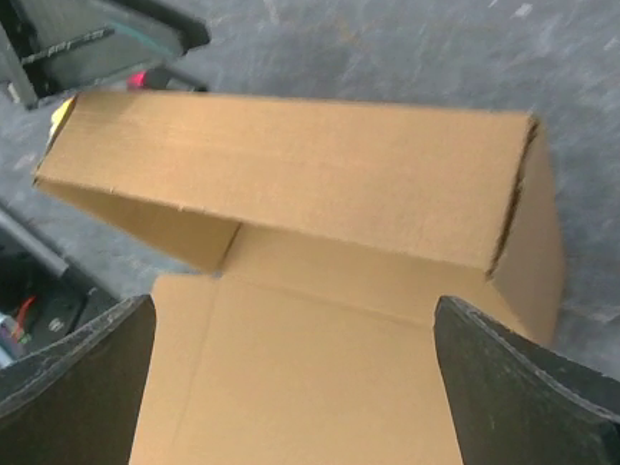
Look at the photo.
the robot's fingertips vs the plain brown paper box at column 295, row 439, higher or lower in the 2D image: higher
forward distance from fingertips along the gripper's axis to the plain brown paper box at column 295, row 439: 67 millimeters
